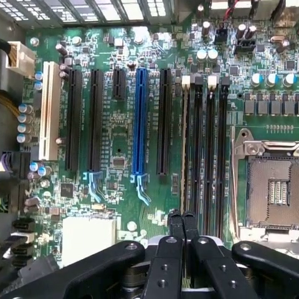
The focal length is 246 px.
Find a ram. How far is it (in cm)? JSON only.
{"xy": [184, 143], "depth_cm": 20.5}
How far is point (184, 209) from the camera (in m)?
0.206
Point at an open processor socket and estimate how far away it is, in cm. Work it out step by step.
Pixel: (278, 188)
Opposite edges: (281, 243), (284, 141)
Size in the image = √((284 - 281)² + (243 - 141)²) = 102 px
Actual size ≈ 8.1 cm
Distance from the camera = focal length × actual size / size in the image = 246 × 8.1 / 102 = 19.5 cm
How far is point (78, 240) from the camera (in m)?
0.210
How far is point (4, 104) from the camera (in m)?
0.212
